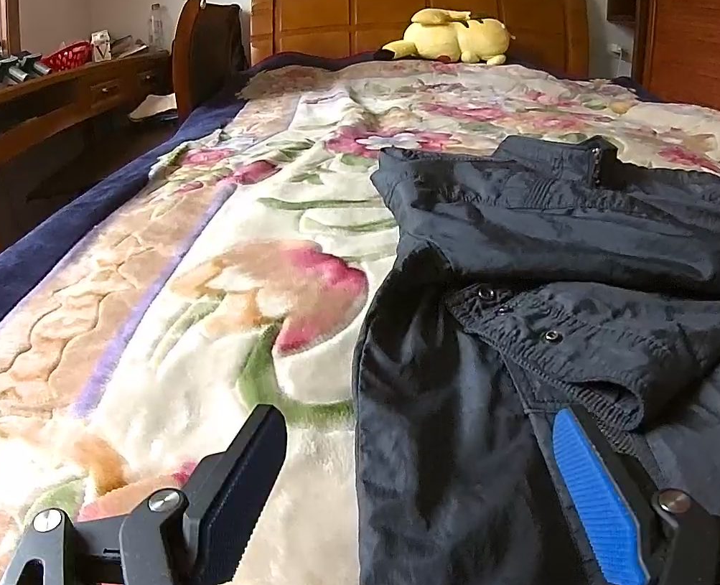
- Is it the case that the surface at [502, 44] lies farther from the camera than the surface at [636, 119]? Format: JSON
- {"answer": true}
- What is the distance between the camera and the surface at [334, 518]? Report lengths in centimeters. Format: JSON
- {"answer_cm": 15.4}
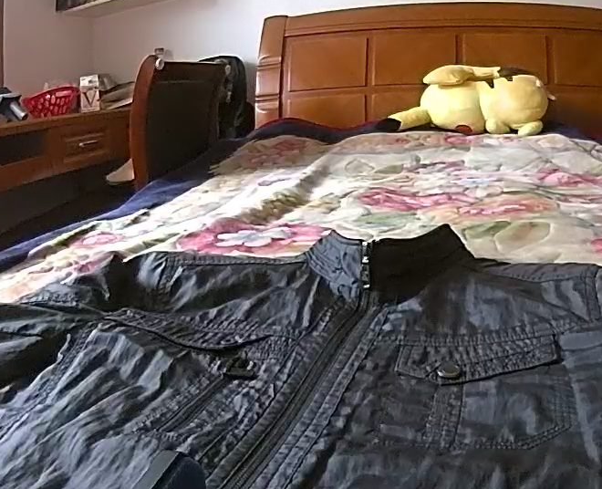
- Is it the case that the surface at [245, 418] lies farther from the camera than the surface at [573, 119]? Format: JSON
- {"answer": false}
- What is the distance between the camera and the surface at [66, 5]? Report lengths in centimeters. Format: JSON
- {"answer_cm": 235.6}
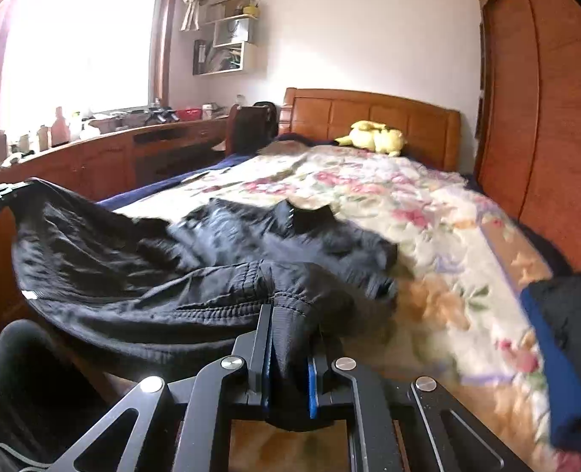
- Is it the case that the surface at [164, 436] lies farther from the camera than the surface at [399, 37]? Format: JSON
- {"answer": false}
- What is the distance between the camera and the surface at [383, 55]? Report lengths in centimeters. Format: JSON
- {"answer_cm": 162.1}
